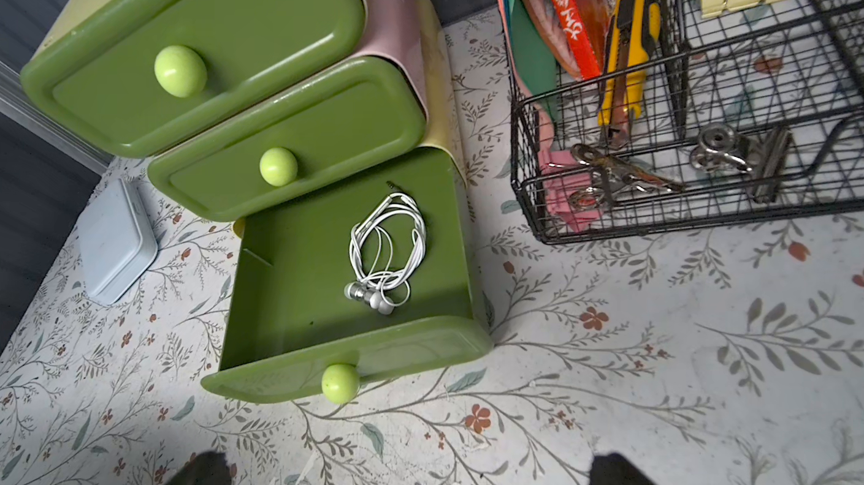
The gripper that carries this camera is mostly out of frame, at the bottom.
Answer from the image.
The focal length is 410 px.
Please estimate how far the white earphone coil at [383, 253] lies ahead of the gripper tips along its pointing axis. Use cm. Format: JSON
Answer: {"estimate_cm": 23.7}
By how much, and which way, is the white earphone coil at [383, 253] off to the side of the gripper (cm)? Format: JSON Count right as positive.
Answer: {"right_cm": -2.7}
